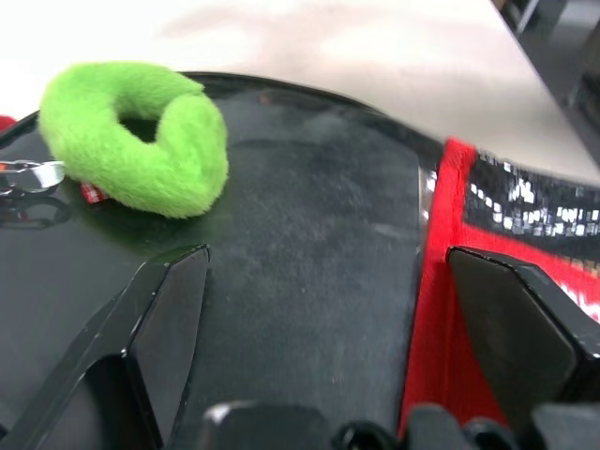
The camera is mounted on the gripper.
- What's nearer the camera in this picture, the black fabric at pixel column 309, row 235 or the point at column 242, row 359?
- The point at column 242, row 359
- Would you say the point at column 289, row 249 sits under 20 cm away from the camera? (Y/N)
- Y
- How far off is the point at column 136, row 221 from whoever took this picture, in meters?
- 0.120 m
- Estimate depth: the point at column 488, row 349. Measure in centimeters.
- 8.2 cm
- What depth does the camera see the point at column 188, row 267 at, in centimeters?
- 8.7 cm
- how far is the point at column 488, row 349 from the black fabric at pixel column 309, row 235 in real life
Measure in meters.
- 0.060 m
